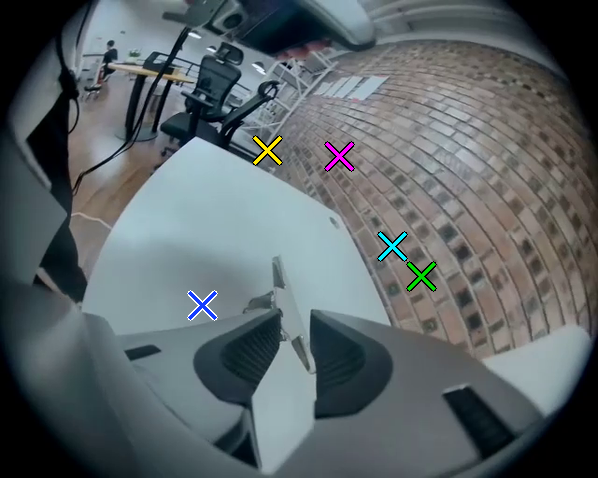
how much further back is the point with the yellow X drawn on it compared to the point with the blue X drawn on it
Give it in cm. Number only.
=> 177.5
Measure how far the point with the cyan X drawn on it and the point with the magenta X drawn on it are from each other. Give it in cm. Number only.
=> 57.5
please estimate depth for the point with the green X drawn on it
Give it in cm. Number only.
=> 32.0
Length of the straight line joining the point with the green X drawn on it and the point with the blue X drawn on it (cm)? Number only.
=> 50.5
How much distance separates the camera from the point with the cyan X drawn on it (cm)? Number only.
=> 41.2
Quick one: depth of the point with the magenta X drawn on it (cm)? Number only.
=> 71.3
